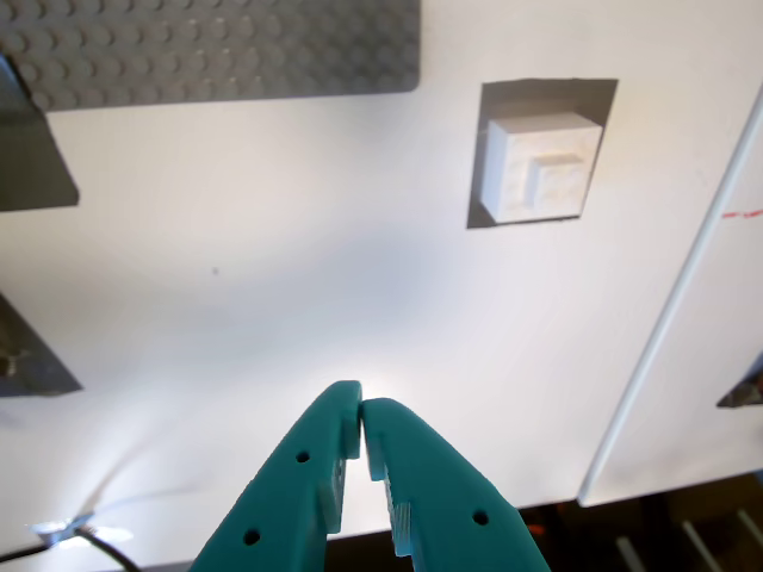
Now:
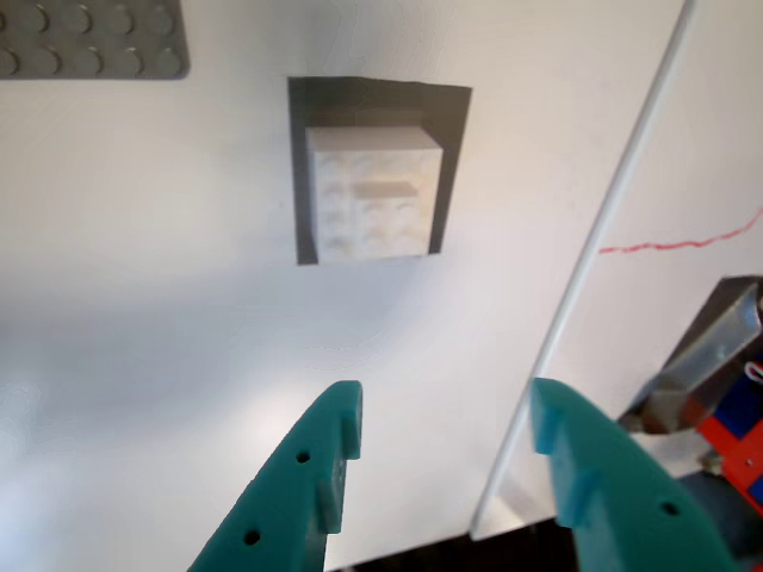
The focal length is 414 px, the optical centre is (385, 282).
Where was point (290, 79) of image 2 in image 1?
[484, 84]
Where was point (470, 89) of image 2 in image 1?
[616, 81]
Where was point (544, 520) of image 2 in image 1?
[653, 494]
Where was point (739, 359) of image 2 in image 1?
out of view
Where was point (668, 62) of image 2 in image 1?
out of view
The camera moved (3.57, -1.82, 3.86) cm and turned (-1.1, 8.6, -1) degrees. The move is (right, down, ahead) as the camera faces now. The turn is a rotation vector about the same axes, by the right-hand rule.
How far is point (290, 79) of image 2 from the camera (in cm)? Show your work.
In image 1: (484, 84)
Lens distortion: small
Corrected for the turn = (484, 84) rotated by (1.1, -8.6, 1) degrees = (424, 80)
Shift in x = 424 - 290 = 134 px
Pixels from centre = 424 - 385 = 39 px
Depth = (focal length * move right - pixels from centre * move ahead) / shift = (414 * 3.57 - 39 * 3.86) / 134 = (1477.98 - 150.54) / 134 = 1327.44 / 134 = 9.9 cm
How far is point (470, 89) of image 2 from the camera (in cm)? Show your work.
In image 1: (616, 81)
Lens distortion: small
Corrected for the turn = (616, 81) rotated by (1.1, -8.6, 1) degrees = (545, 89)
Shift in x = 545 - 470 = 75 px
Pixels from centre = 545 - 385 = 160 px
Depth = (focal length * move right - pixels from centre * move ahead) / shift = (414 * 3.57 - 160 * 3.86) / 75 = (1477.98 - 617.6) / 75 = 860.38 / 75 = 11.5 cm
